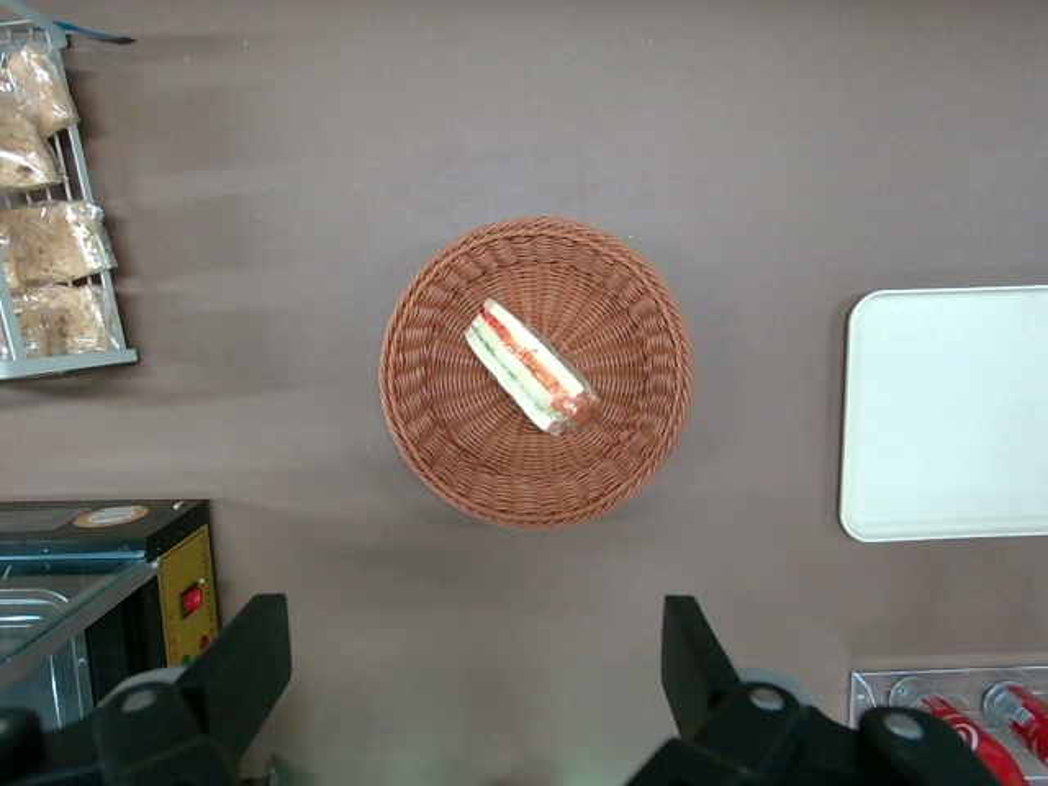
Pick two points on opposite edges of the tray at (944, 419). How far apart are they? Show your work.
Real size ~ 25.3 cm
Opposite edges: (944, 290), (944, 537)
Apparent size = 537 - 290 = 247 px
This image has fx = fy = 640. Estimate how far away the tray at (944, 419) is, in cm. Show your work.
Distance from the camera = focal length * real size / apparent size = 640 * 25.3 / 247 = 65.6 cm
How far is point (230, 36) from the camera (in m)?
0.57
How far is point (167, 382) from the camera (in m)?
0.62
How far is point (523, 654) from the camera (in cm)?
66.8
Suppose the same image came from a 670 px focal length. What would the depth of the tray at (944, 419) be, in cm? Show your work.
Distance from the camera = focal length * real size / apparent size = 670 * 25.3 / 247 = 68.6 cm
